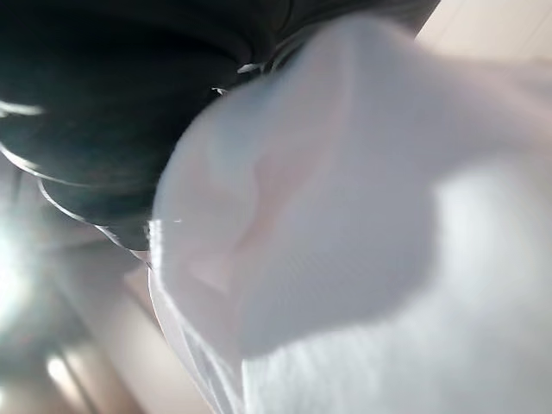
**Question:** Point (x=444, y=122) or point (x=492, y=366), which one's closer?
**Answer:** point (x=492, y=366)

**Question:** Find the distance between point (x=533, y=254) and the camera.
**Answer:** ~3.3 inches

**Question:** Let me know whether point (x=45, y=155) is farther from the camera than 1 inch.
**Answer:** yes

